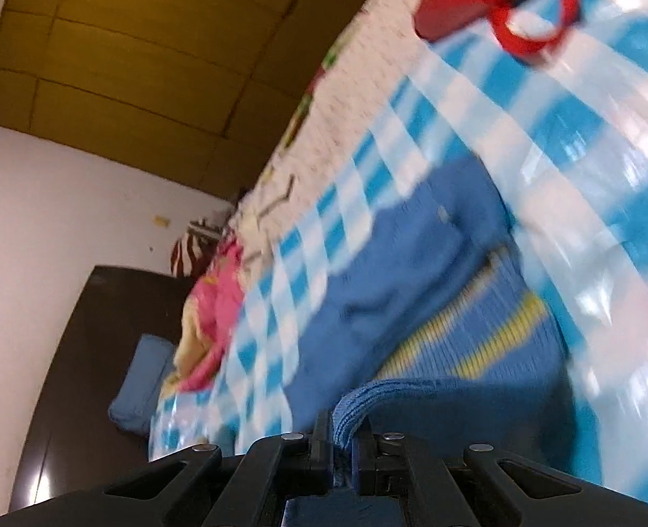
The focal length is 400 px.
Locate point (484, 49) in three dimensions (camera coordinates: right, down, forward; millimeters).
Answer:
(168, -239, 372)

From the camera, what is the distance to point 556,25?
0.934ft

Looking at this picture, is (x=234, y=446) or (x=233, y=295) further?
(x=233, y=295)

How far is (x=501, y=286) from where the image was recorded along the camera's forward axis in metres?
0.282

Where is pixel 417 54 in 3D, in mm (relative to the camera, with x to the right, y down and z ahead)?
(146, -348, 590)

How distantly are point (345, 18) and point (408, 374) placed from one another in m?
2.153

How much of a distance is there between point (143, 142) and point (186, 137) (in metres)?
0.287

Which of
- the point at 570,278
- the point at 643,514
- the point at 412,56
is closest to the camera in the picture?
the point at 643,514

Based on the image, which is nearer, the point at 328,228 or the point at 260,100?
the point at 328,228

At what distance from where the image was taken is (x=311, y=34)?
197.9 cm

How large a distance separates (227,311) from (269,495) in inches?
40.82

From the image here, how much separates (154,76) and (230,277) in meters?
1.622

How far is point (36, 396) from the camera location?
1206mm

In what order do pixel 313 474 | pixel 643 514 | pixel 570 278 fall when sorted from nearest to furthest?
pixel 643 514 < pixel 313 474 < pixel 570 278

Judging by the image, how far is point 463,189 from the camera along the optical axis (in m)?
0.341

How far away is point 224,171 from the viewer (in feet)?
8.197

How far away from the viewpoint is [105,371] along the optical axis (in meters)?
1.276

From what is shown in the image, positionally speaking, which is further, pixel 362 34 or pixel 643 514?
pixel 362 34

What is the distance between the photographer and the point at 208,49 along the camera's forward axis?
198.3cm

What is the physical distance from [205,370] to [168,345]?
398 mm

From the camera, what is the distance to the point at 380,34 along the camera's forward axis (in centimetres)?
80.9

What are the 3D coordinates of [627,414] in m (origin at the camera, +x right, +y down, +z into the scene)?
(0.140, 0.064, 0.137)

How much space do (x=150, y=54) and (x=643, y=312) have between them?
246.2 centimetres
